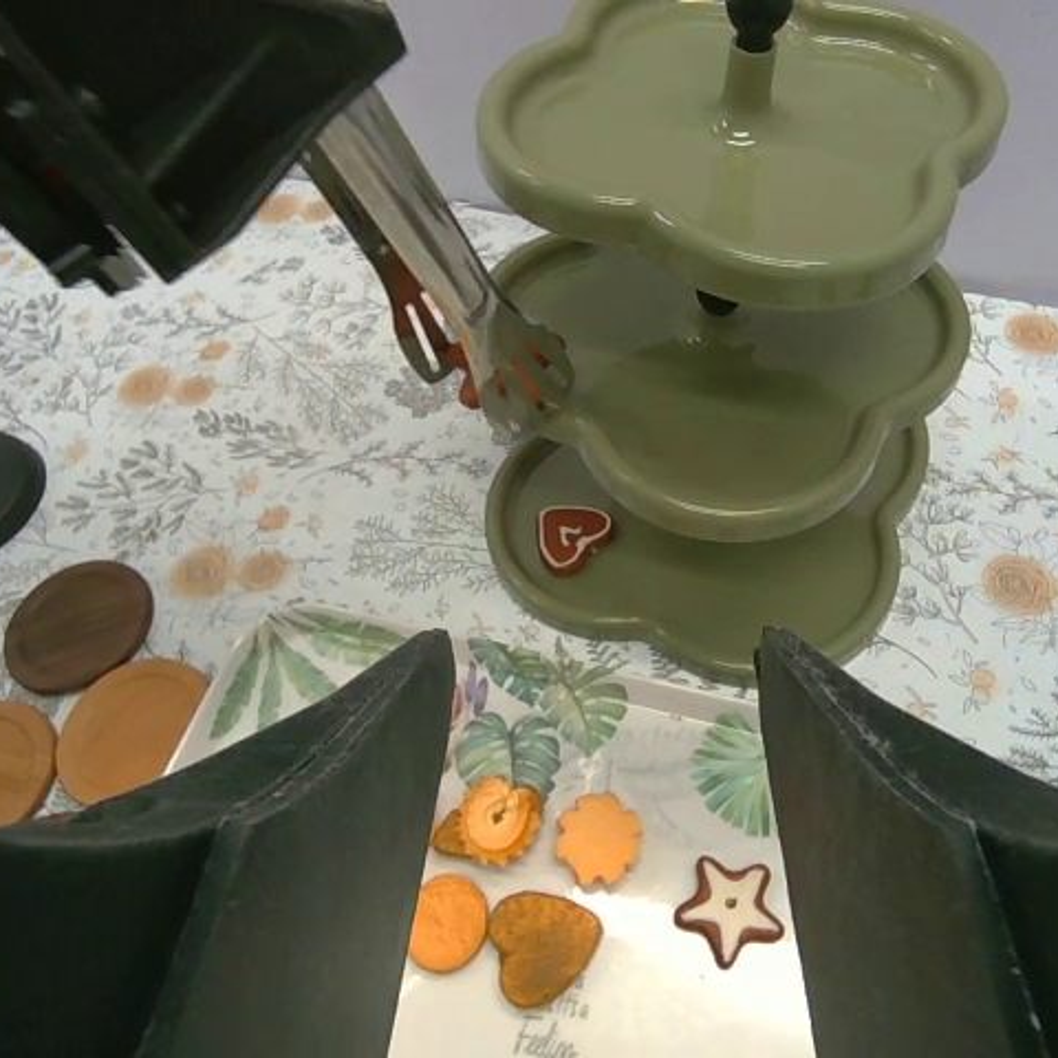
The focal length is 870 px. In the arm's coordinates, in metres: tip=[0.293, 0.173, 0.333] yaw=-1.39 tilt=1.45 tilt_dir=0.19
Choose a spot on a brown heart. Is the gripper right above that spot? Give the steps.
Brown heart: at (545, 935)
Going straight down, the gripper lands at: (669, 936)
Gap right in the image ≈ -0.057 m
Gap up in the image ≈ -0.001 m
Image right, in the arm's axes = (cos(yaw), sin(yaw)) = (cos(-1.39), sin(-1.39)) = (0.180, -0.984)
Image up, in the arm's axes = (-sin(yaw), cos(yaw)) = (0.984, 0.180)
Move = gap right * image right + gap up * image up = -0.057 * (0.180, -0.984) + (-0.001) * (0.984, 0.180) = (-0.011, 0.056) m
New position = tip + move = (0.293, 0.173) + (-0.011, 0.056) = (0.282, 0.229) m
Length of the move = sqrt((-0.011)^2 + 0.056^2) = 0.057 m
Lined up (within 0.02 m)? 0.057 >= 0.02, so no
